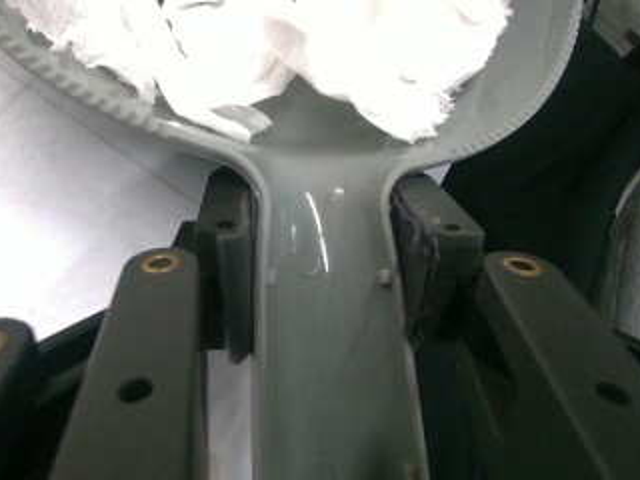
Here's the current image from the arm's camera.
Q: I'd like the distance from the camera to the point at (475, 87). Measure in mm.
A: 130
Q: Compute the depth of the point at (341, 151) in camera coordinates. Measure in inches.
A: 4.5
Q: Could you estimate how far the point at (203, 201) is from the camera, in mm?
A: 92
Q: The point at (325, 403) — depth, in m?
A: 0.084
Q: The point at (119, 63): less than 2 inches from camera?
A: No
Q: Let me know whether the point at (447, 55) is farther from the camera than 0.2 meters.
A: No
